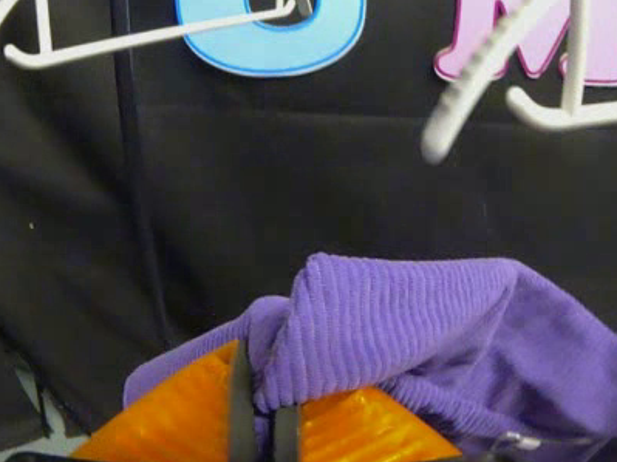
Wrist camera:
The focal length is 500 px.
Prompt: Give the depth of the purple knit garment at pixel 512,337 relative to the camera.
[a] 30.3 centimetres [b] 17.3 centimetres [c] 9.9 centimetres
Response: b

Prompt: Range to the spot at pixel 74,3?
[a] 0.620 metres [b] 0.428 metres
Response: a

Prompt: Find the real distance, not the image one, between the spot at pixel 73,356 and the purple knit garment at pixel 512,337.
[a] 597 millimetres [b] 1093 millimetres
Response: b

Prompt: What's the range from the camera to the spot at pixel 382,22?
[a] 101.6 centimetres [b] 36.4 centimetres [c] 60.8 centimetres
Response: c

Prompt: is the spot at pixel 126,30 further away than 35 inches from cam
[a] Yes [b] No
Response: b

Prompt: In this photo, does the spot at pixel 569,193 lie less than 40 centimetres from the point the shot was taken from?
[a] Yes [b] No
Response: b

